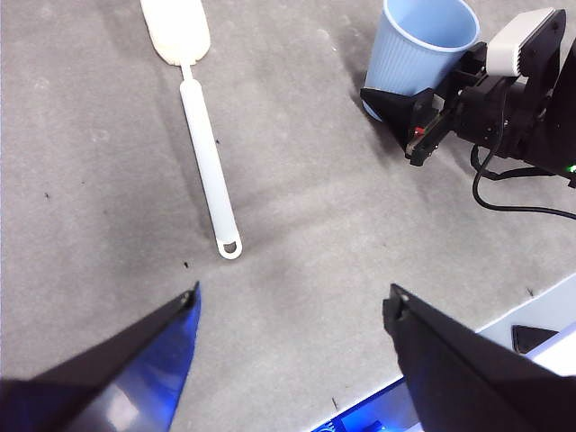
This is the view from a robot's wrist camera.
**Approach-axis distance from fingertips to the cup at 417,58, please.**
0.246m

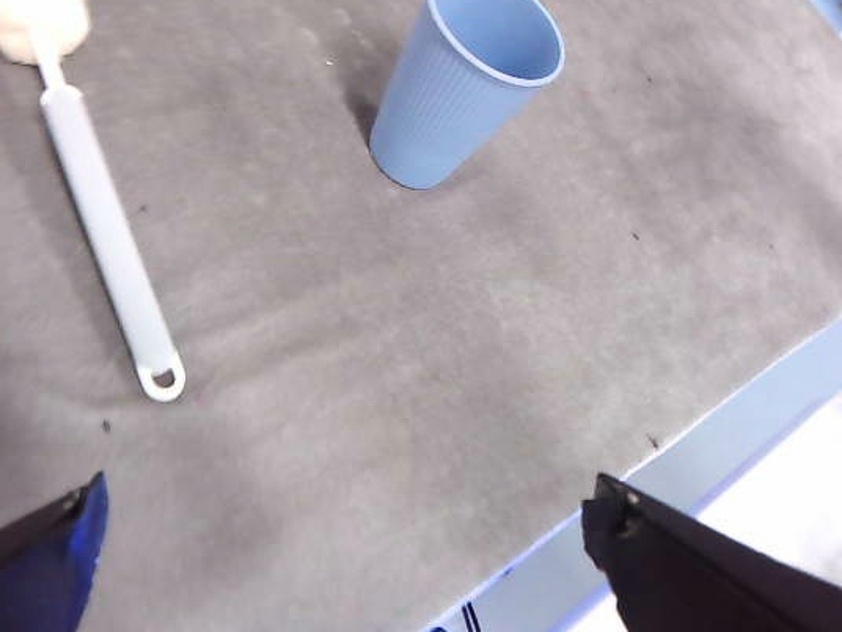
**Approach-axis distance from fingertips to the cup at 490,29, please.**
0.358m

